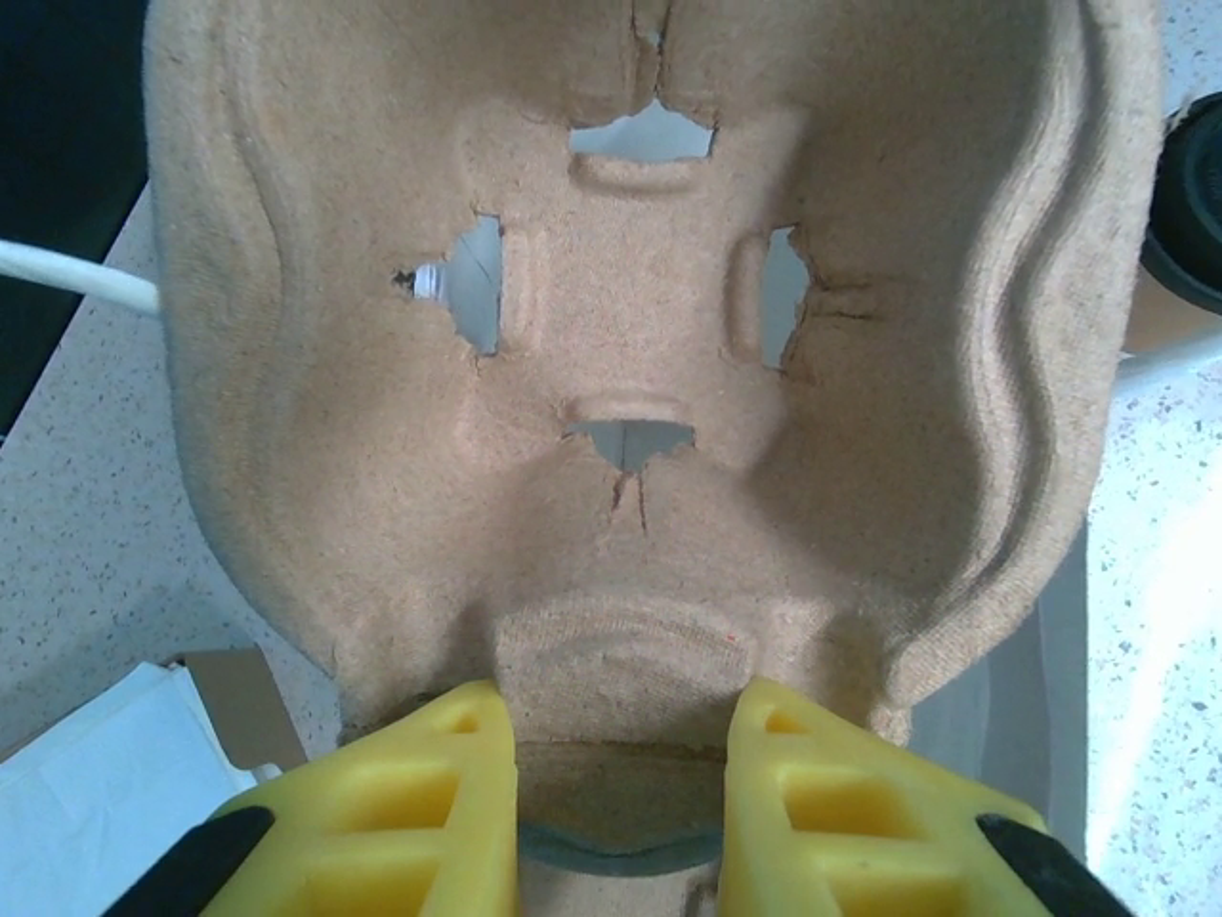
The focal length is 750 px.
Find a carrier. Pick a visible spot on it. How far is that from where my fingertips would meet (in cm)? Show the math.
Where the fingertips would meet: at (621, 730), depth ≈ 9.3 cm
Carrier: at (650, 325), depth ≈ 10.9 cm
Ahead = object depth − fingertip depth = 10.9 − 9.3 = 1.6 cm
Right of the fingertips ≈ 0.4 cm
Down from the fingertips ≈ -5.3 cm
Total distance = √(ahead² + right² + down²) = √(1.6² + 0.4² + (-5.3)²) = 5.6 cm
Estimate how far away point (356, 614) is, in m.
0.090
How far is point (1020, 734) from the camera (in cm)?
32.6
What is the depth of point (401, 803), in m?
0.070
